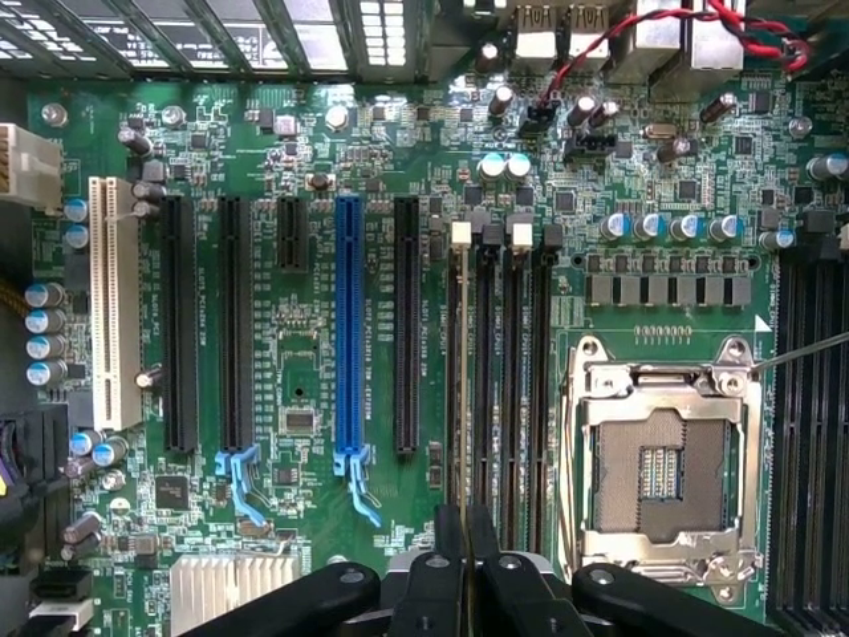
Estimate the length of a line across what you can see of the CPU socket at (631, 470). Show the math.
Real span ≈ 7.8 cm
Opposite edges: (560, 470), (760, 470)
Span in the image = 760 - 560 = 200 px
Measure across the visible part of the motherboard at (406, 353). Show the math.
Real span ≈ 27.4 cm
Opposite edges: (34, 361), (773, 346)
Span in the image = sqrt((773 - 34)^2 + (361 - 346)^2) = 739 px
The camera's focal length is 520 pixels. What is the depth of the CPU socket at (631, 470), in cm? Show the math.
Distance = focal length * real span / span in the image = 520 * 7.8 / 200 = 20.3 cm
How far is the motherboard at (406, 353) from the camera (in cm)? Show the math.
Distance = focal length * real span / span in the image = 520 * 27.4 / 739 = 19.3 cm
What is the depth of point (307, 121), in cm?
19.1
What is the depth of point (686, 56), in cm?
16.5
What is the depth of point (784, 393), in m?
0.20
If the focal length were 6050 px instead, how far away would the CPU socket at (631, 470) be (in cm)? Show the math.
Distance = focal length * real span / span in the image = 6050 * 7.8 / 200 = 235.9 cm
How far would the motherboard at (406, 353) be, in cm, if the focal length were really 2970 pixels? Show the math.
Distance = focal length * real span / span in the image = 2970 * 27.4 / 739 = 110.1 cm
